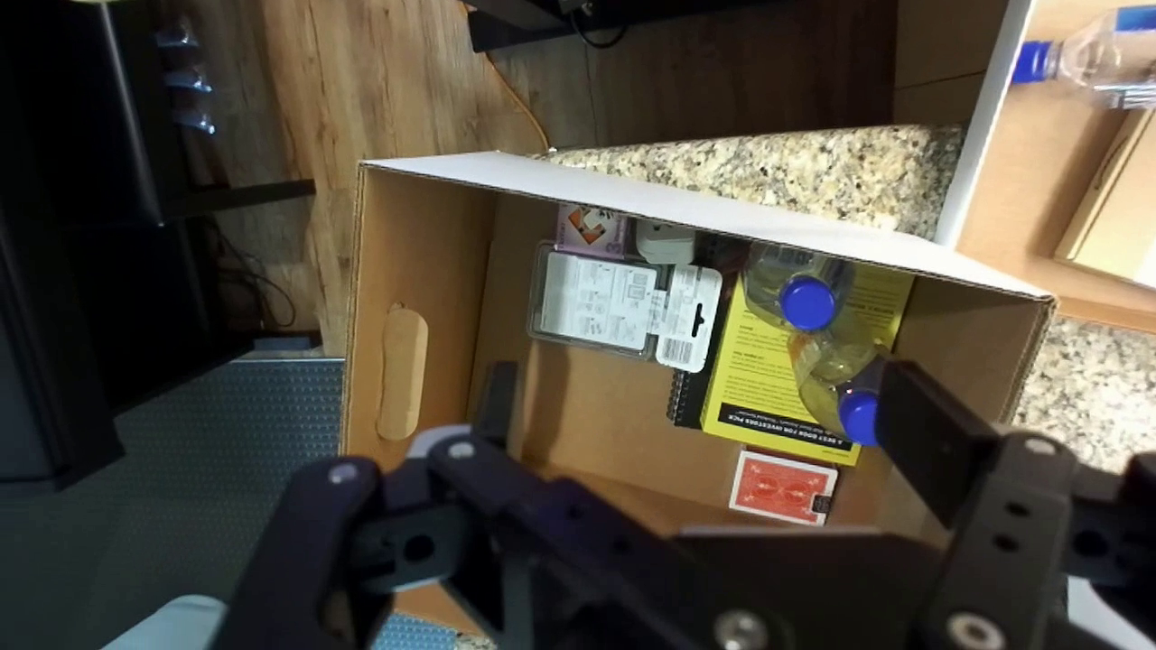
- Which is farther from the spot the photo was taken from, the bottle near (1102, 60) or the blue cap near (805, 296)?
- The bottle
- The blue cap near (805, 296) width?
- 0.030 meters
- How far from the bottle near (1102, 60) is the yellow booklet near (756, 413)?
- 0.381 meters
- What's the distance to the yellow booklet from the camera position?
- 0.605 meters
